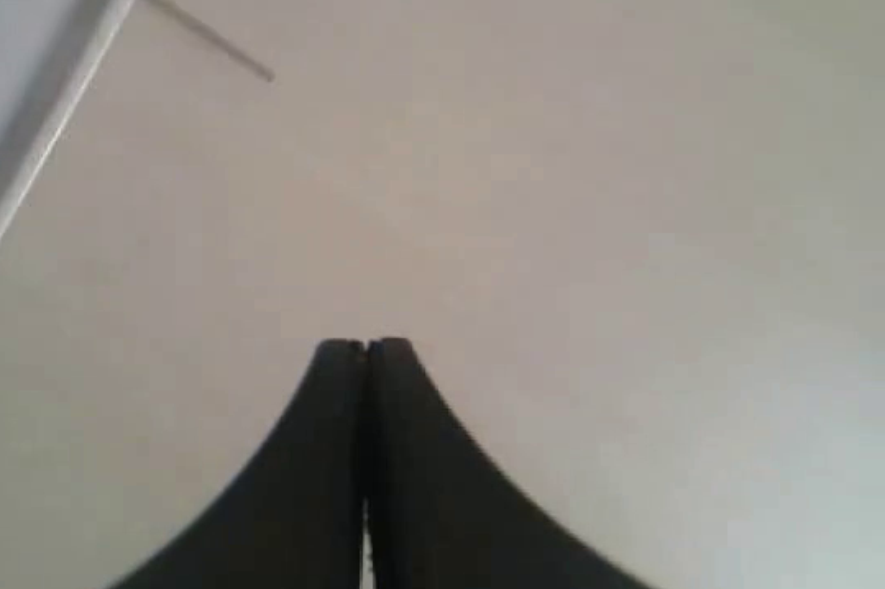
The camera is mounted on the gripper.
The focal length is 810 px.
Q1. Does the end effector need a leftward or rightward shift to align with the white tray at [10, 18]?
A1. left

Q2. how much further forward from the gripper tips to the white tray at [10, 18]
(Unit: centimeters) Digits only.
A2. 19.9

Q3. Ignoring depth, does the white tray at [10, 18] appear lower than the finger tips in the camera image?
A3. no

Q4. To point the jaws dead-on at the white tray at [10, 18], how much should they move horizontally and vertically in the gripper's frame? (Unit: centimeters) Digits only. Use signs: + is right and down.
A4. (-12.6, -2.3)

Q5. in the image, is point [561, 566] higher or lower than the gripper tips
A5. lower

